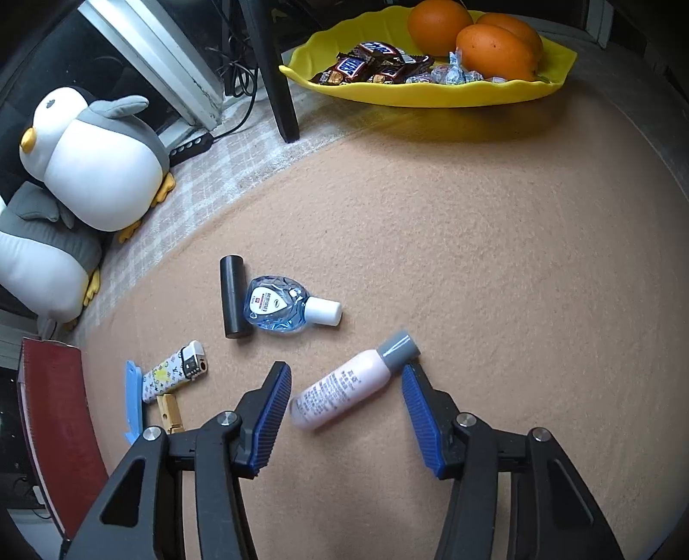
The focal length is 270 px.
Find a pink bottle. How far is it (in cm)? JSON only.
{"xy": [345, 388], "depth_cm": 11.7}
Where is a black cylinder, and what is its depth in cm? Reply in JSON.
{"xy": [235, 297], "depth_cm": 15.1}
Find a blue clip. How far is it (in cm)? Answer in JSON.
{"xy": [134, 396], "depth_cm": 16.0}
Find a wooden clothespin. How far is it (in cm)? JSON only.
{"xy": [170, 414], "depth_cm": 15.1}
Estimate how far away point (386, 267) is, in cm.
14.7
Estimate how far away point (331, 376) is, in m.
0.123
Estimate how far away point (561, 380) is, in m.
0.107
